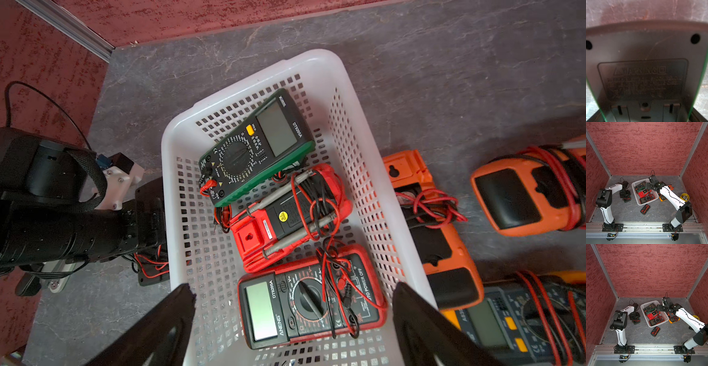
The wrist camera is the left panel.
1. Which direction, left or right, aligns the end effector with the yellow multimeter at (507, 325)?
Should be right.
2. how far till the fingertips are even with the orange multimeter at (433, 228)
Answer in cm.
Estimated 11.5cm.
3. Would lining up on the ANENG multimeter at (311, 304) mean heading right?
yes
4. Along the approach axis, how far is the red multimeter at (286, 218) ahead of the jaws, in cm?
About 15.4cm, forward only.
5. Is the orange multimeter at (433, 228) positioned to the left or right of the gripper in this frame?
Right, no doubt.
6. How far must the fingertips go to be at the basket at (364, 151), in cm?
I estimate 16.2cm.
